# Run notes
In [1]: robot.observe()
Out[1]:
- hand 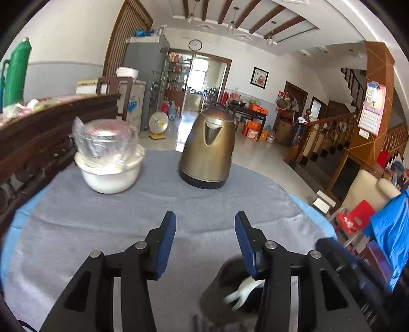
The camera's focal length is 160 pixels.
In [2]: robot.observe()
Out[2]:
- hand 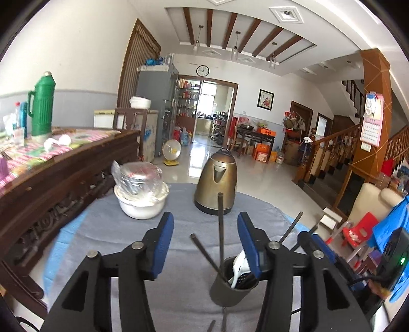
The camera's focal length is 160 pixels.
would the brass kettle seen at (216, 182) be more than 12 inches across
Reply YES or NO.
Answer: NO
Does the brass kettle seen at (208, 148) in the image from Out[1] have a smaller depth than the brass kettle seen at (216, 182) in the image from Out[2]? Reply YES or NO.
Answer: YES
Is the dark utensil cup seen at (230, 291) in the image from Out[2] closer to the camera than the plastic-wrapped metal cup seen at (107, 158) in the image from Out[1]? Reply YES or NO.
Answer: YES
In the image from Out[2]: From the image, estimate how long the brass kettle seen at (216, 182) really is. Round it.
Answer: 9 inches
